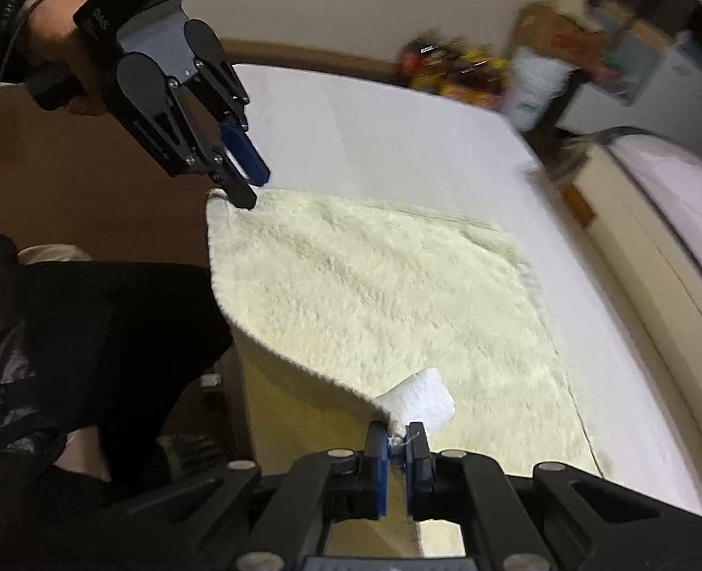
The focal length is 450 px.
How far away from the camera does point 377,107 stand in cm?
52.2

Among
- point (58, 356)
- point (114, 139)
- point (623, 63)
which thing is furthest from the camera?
point (623, 63)

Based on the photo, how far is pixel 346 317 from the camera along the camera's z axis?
0.303m

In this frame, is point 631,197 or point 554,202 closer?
point 631,197

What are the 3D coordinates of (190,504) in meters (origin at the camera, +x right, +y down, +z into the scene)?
(-0.030, 0.038, 0.071)

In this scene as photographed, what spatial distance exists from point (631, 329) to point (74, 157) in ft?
5.141

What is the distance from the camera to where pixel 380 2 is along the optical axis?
1844mm

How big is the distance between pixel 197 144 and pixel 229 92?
7.8 centimetres

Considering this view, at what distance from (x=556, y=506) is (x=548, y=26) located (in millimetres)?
2300

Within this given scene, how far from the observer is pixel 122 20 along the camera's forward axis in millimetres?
218

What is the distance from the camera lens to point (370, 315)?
1.012ft

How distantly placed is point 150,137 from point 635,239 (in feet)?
1.432

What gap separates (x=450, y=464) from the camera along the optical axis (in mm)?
97

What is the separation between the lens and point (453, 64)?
1914 millimetres

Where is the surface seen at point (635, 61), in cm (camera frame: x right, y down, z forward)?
(156.7, -133.6, 197.2)

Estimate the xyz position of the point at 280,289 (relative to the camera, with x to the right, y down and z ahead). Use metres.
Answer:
(-0.047, 0.002, 0.304)

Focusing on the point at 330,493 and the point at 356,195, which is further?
the point at 356,195

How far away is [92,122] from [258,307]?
1.562 meters

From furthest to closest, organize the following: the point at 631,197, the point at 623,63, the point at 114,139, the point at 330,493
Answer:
the point at 623,63 → the point at 114,139 → the point at 631,197 → the point at 330,493

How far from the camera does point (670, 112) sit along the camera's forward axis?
2116 millimetres

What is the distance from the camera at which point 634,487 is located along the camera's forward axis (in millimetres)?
272

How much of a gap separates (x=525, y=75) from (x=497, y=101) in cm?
21.5

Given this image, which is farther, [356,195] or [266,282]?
[356,195]
